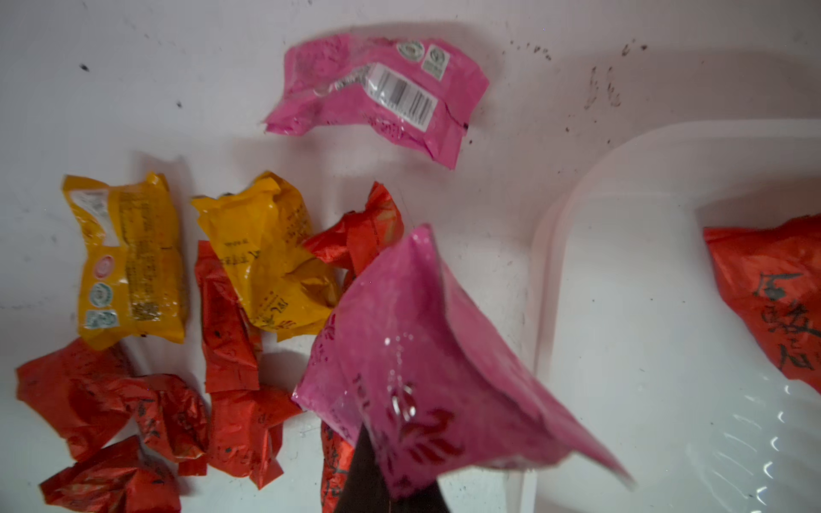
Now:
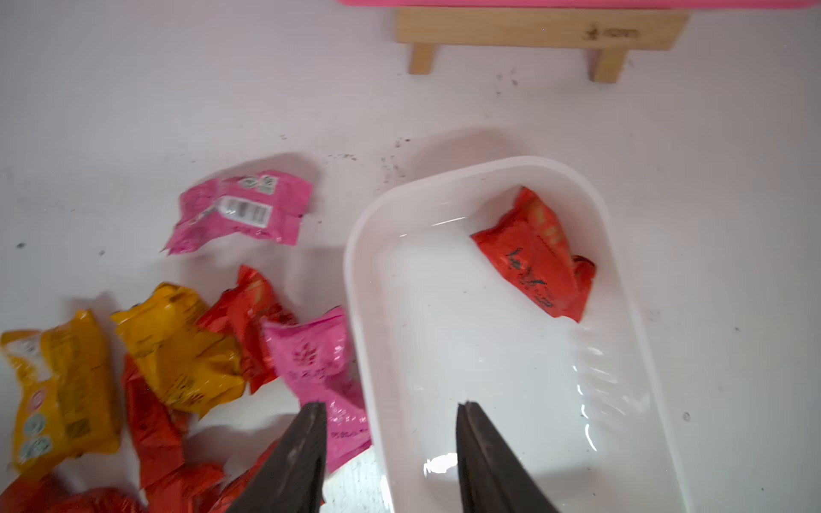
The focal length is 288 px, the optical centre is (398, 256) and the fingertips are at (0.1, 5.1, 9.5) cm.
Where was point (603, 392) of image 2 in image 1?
[804, 486]
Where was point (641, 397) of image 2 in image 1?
out of view
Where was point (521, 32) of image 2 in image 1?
out of view
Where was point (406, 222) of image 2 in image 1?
[623, 177]
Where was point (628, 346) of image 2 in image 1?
out of view
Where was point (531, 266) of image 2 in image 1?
[804, 305]
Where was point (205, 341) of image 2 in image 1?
[300, 257]
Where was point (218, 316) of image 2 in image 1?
[333, 242]
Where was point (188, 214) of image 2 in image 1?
[305, 80]
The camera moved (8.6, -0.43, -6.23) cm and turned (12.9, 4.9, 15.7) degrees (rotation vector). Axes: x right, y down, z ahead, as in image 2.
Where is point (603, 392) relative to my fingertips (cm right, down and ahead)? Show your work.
Same point in image 1: (804, 486)
Lens distortion: small, but non-square pixels can throw off triangulation
Depth by eye: about 21.7 cm
Right of the camera: about 15.5 cm
Down from the camera: about 9.6 cm
Offset = (right, down, depth) - fingertips = (15.5, 9.6, 21.7) - (0.1, 5.1, 9.5) = (15.4, 4.5, 12.2) cm
Between the fingers? no
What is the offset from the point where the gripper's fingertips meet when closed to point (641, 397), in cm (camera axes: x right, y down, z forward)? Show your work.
Same point in image 1: out of view, so can't triangulate
Depth by eye: about 18.6 cm
Right of the camera: about 15.8 cm
Down from the camera: about 8.5 cm
Offset = (right, down, depth) - fingertips = (15.8, 8.5, 18.6) - (0.1, 5.1, 9.5) = (15.7, 3.4, 9.1) cm
Between the fingers? no
